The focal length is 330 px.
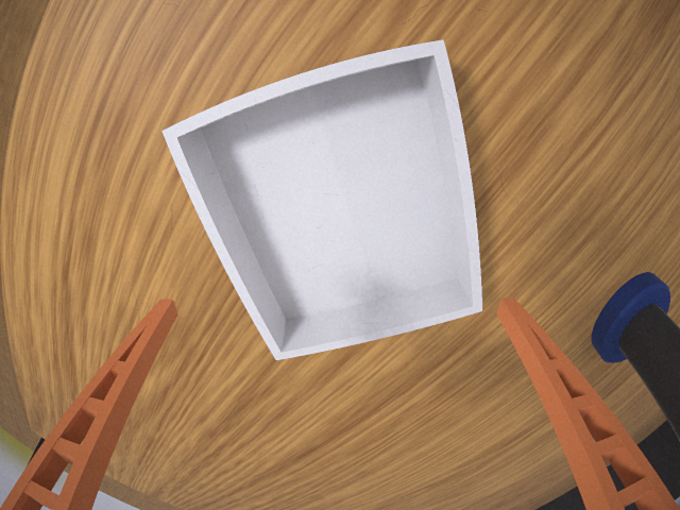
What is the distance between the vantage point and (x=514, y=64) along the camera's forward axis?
132 mm

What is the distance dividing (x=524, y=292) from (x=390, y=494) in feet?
1.140

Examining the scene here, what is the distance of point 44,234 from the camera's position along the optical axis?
172mm

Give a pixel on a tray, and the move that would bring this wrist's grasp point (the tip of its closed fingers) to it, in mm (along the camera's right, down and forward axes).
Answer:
(340, 200), offset (1, -43, 74)

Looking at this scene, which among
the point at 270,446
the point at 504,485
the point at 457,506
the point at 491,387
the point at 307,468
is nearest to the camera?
the point at 491,387

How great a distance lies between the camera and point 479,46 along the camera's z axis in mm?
129

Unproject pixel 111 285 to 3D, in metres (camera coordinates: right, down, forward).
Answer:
(-0.160, 0.021, 0.193)

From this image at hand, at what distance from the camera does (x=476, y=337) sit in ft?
0.718

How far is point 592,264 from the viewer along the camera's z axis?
19.1 centimetres

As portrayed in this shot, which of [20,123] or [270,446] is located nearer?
[20,123]

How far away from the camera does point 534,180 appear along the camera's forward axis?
16.3cm

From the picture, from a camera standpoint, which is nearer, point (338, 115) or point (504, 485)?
point (338, 115)

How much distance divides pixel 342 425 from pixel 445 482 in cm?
22.5

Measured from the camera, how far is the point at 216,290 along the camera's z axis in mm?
195

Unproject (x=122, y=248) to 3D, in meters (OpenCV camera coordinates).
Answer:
(-0.138, -0.004, 0.179)

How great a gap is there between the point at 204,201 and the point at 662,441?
86.7 centimetres

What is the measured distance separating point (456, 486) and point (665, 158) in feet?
1.494

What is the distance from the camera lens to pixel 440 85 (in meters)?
0.115
